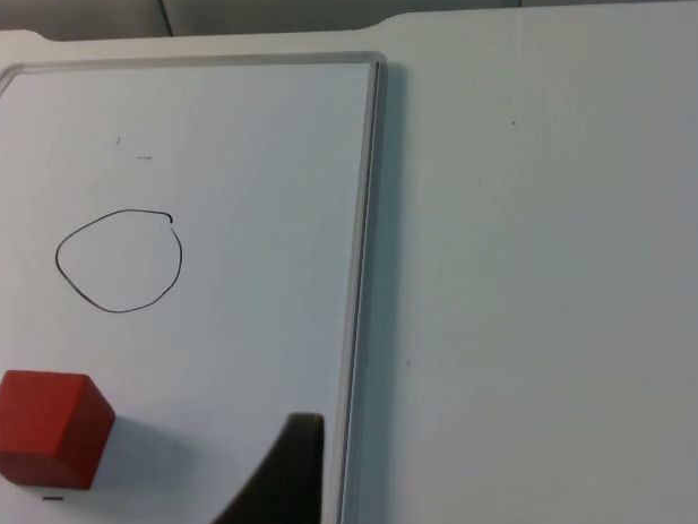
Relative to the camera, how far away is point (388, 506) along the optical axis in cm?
38.3

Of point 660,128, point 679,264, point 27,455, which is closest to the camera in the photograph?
point 27,455

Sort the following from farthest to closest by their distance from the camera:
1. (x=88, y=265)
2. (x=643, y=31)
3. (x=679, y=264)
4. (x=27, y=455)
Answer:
(x=643, y=31) > (x=88, y=265) > (x=679, y=264) > (x=27, y=455)

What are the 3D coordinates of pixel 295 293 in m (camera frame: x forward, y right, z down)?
(0.484, -0.037, 0.022)

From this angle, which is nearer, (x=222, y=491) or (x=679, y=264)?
(x=222, y=491)

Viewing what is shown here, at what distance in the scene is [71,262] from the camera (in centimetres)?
52.2

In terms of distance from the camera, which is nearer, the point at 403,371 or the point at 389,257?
the point at 403,371

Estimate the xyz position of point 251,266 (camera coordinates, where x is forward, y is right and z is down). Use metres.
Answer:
(0.503, -0.071, 0.003)

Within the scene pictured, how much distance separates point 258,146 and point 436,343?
0.248 m

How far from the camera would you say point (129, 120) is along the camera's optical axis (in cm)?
63.4

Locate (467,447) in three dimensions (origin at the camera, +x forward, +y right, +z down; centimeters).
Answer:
(40.1, 6.9, 10.8)

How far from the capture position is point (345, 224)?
524 millimetres

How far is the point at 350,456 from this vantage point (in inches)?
15.76

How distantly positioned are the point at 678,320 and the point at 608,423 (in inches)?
3.64

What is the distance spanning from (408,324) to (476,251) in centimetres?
8.1

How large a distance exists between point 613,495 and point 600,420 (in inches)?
1.78

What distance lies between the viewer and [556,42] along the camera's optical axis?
2.183ft

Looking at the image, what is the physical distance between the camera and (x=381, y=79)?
64.6cm

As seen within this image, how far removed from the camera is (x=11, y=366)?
18.26 inches

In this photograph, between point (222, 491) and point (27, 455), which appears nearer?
point (27, 455)

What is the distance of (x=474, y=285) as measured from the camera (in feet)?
1.573

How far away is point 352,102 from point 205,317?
0.255 meters

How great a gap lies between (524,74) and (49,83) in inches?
18.10
